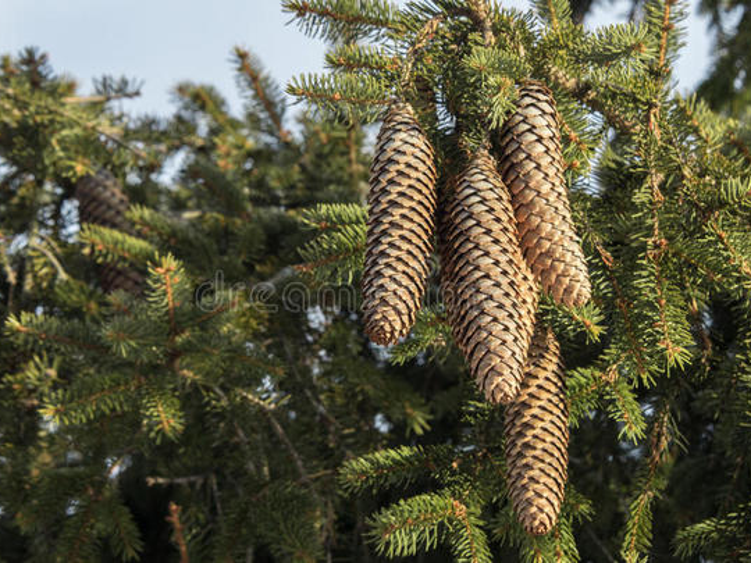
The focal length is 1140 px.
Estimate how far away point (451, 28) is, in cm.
67.1
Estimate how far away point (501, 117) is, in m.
0.597
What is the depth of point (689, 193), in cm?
67.0
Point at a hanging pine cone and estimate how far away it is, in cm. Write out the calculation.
Pixel: (486, 280)
Edges: (472, 160), (502, 402)
Size in the image = √((502 − 472)² + (402 − 160)²) = 244 px
Real size ≈ 12.5 cm
Distance from the camera = focal length × real size / size in the image = 1140 × 12.5 / 244 = 58.4 cm
